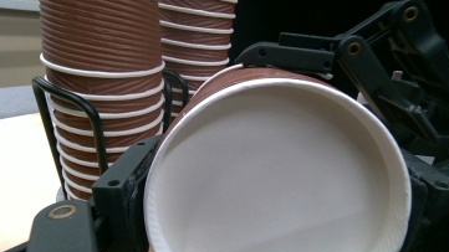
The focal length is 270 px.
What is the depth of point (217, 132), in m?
0.08
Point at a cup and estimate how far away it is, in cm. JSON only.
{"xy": [279, 190], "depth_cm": 7.9}
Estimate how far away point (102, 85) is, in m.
0.18
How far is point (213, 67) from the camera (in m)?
0.28
